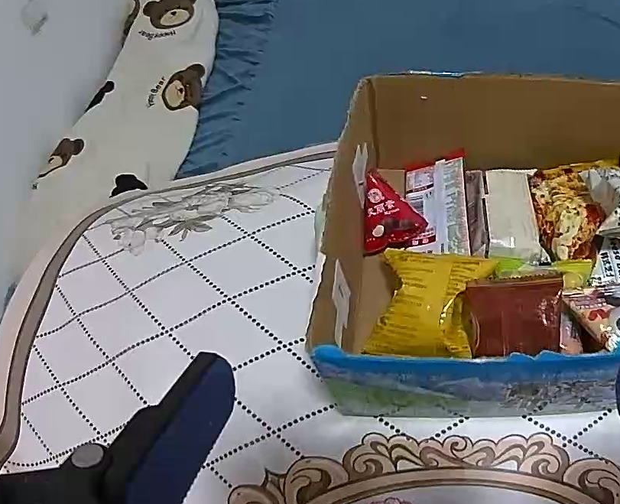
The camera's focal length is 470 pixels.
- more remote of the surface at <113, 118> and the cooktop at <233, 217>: Cooktop not visible
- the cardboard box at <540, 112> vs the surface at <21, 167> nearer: The cardboard box at <540, 112>
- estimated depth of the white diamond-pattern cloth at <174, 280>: 40.8 cm
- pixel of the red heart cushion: Not in this picture
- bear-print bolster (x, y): <143, 98>
